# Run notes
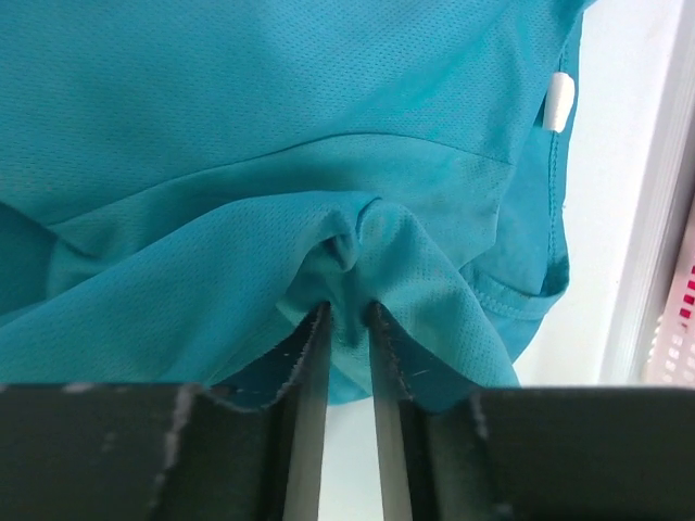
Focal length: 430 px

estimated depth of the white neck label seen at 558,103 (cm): 19.5
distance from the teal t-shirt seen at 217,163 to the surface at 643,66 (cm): 24.5
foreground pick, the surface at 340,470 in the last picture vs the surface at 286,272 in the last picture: surface at 286,272 in the last picture
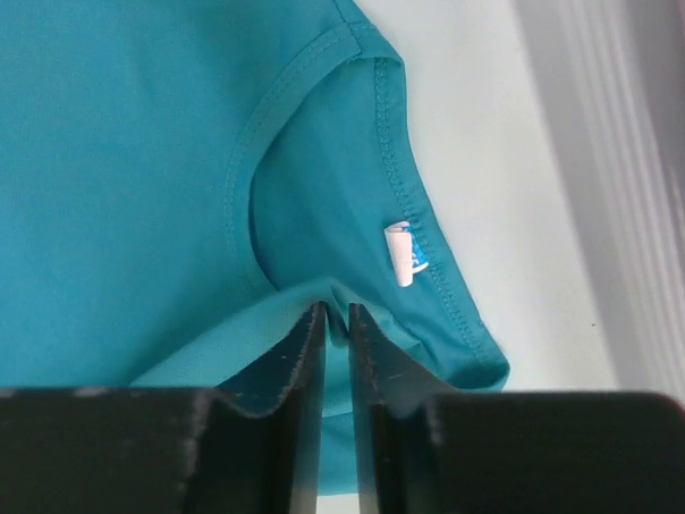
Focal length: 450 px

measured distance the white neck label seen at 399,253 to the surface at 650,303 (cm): 13.0
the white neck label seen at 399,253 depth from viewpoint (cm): 20.5
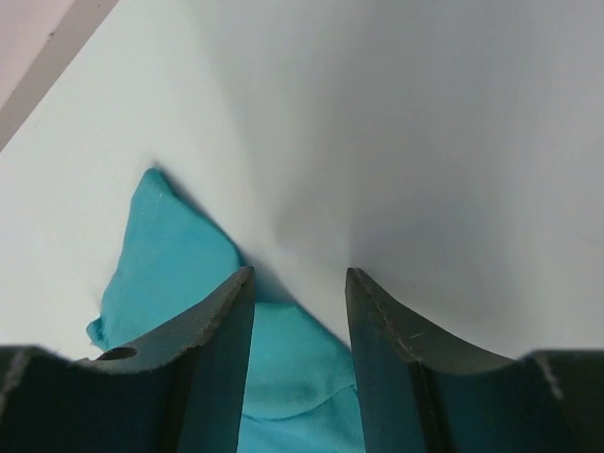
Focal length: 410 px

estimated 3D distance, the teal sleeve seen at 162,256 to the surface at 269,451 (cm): 12.0
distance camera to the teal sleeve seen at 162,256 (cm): 20.5
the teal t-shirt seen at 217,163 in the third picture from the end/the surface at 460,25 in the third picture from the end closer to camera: teal t-shirt seen at 217,163 in the third picture from the end
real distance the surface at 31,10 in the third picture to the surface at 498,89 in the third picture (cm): 20.5
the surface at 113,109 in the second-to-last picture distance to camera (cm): 19.5
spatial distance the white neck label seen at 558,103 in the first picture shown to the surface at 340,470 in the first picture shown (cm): 20.1
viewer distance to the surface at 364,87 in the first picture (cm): 13.7
